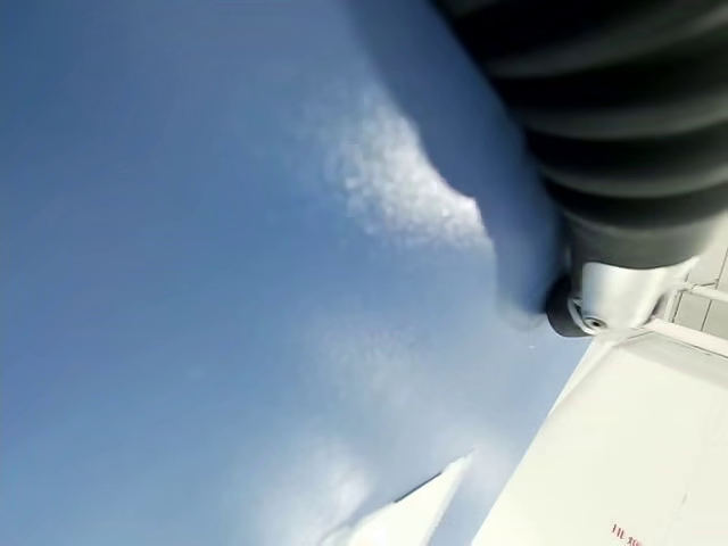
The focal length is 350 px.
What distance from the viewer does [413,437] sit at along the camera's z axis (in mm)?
112

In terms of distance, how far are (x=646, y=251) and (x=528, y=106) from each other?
50 mm

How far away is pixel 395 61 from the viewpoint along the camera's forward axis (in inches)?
2.49

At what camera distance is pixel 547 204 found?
0.10 metres

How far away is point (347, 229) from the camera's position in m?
0.07

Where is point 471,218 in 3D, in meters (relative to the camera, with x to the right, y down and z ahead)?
(0.025, -0.019, 0.090)

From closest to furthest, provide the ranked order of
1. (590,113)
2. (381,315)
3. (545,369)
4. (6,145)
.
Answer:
(6,145) < (590,113) < (381,315) < (545,369)

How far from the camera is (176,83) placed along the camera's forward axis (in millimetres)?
47

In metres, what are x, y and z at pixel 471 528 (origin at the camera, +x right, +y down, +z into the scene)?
(0.042, 0.101, 0.154)

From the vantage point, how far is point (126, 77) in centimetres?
4.4

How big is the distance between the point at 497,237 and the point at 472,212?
14 mm

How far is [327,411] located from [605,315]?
0.301ft

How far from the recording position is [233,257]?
0.199 feet

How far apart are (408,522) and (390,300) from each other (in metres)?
0.09

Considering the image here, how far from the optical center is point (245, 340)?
0.221ft

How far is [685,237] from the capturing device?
0.272 ft

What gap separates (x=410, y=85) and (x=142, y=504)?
9.0 cm

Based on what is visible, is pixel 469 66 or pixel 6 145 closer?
pixel 6 145

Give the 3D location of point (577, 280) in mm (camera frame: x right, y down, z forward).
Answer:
(65, -4, 113)

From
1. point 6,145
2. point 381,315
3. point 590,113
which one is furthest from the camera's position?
point 381,315

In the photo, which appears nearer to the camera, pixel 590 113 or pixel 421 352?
pixel 590 113

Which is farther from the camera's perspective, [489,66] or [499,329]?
[499,329]

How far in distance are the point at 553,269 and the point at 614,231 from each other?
1.58 inches
